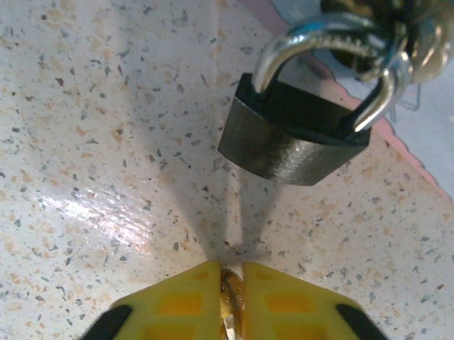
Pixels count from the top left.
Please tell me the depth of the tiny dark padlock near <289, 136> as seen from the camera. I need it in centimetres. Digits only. 5.9
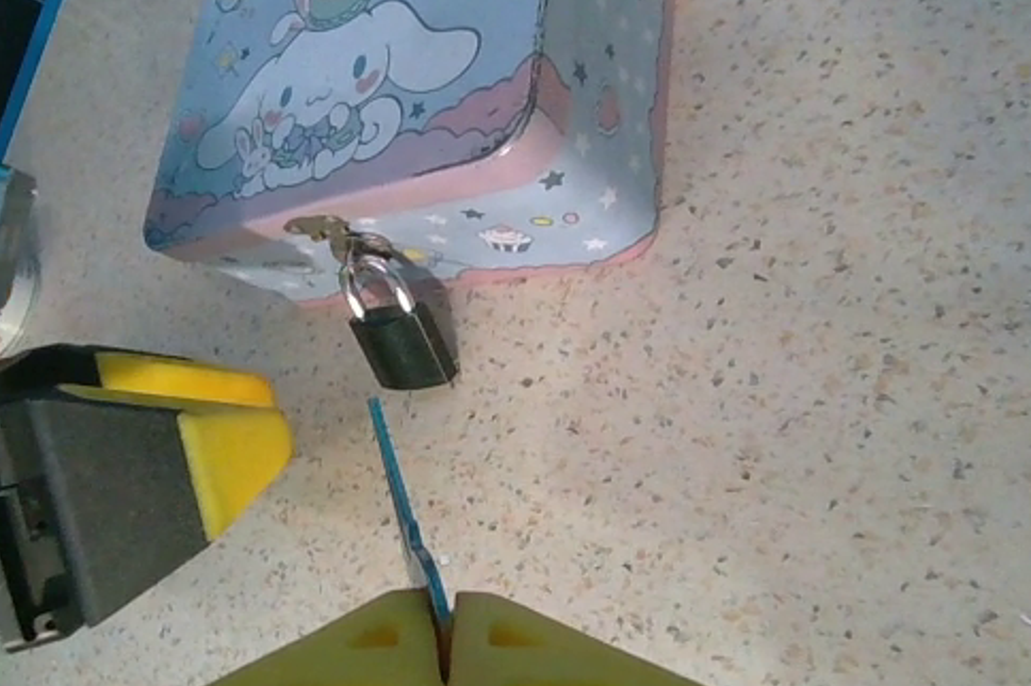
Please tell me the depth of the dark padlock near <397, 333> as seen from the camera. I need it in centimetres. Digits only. 27.2
